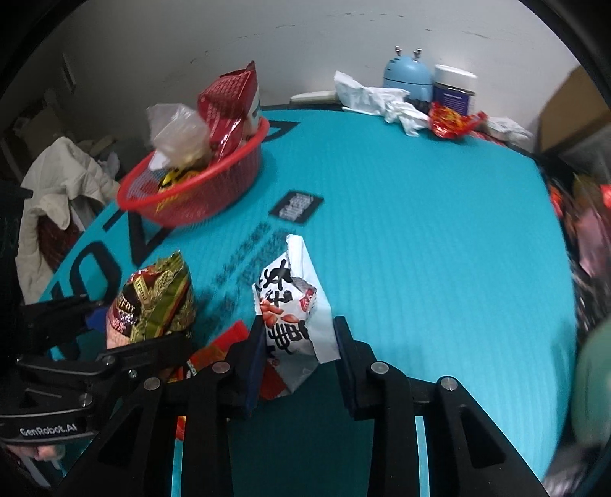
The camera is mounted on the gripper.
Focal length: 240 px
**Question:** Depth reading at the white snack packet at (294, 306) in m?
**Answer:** 0.107

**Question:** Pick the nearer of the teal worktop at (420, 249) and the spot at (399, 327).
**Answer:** spot at (399, 327)

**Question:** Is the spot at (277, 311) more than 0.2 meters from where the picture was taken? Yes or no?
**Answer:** No

